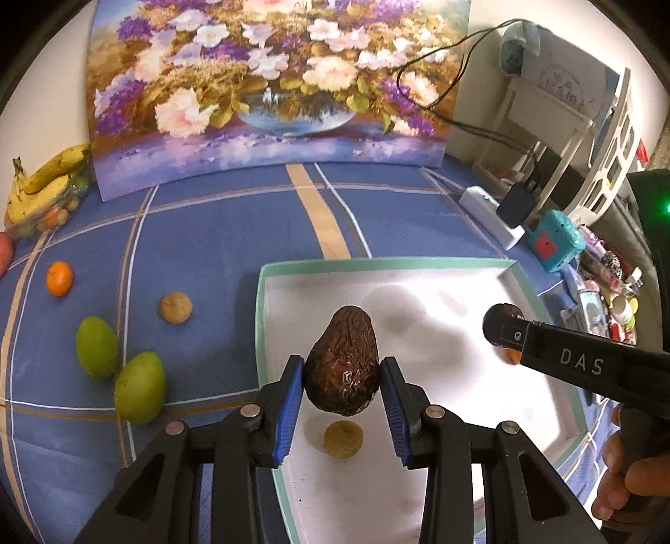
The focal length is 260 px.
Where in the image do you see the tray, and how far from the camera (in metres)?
(377, 265), 0.218 metres

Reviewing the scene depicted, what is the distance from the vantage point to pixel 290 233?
0.811 feet

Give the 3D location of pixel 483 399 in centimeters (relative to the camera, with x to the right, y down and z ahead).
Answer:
(12.5, 9.1, 18.4)

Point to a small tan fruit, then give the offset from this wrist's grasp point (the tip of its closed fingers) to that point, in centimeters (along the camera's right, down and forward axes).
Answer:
[342,438], offset (0.3, 5.2, 0.7)

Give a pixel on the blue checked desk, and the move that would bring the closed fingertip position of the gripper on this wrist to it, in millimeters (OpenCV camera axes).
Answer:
[218,251], offset (-113, -75, 91)

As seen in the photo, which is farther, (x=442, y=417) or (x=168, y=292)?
(x=168, y=292)

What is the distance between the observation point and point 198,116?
23.6cm

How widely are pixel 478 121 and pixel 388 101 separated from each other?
0.989 feet

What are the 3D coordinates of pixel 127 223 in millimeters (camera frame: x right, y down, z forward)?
(-253, -85, 222)

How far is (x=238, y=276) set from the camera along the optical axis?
8.31 inches

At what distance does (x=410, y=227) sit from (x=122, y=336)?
322 mm

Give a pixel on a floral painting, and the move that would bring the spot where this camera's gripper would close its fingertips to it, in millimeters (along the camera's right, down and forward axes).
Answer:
[272,84], offset (-86, -309, 114)

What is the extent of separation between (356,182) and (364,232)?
109 millimetres

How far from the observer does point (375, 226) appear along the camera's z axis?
27.8 centimetres

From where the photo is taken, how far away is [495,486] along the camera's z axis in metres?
0.049

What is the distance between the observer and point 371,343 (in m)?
0.126

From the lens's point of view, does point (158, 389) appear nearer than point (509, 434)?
No

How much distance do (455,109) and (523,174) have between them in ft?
1.409

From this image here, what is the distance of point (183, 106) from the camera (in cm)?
21.6

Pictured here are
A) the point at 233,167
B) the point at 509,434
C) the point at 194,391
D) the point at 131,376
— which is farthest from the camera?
the point at 233,167

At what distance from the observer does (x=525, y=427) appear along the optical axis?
171 millimetres
